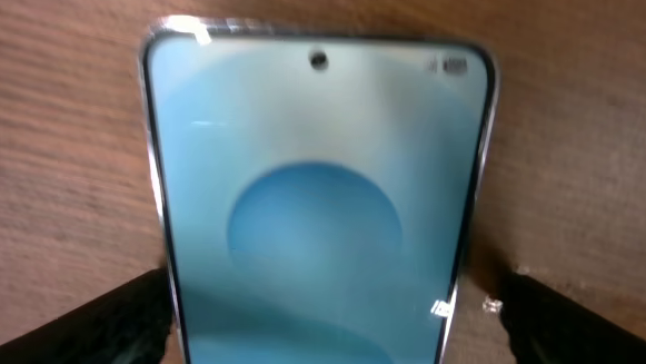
**Tell me the horizontal and vertical moves to align the end effector with the phone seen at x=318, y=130. (in m)**
0.004 m to the left, 0.046 m up

